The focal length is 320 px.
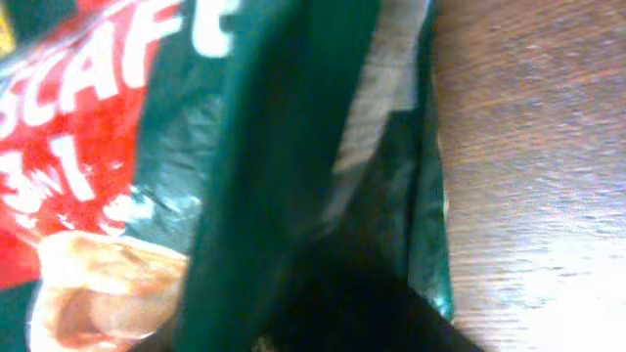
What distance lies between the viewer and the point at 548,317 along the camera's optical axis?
3.89 inches

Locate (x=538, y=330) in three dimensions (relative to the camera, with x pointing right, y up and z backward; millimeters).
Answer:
(73, -50, -101)

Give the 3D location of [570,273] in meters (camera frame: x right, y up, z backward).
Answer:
(0.077, -0.029, -0.093)

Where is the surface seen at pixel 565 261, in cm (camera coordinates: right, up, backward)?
(7.6, -2.6, -9.3)

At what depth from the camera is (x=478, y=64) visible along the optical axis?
0.09 meters

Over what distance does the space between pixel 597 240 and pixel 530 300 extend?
0.03 metres

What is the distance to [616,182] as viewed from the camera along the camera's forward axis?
3.30 inches

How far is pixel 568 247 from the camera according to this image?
92 mm

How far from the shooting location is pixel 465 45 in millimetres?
89

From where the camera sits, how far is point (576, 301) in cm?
9.4

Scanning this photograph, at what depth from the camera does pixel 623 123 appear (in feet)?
0.26

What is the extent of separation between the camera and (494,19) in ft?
0.28

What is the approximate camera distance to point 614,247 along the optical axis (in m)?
0.09
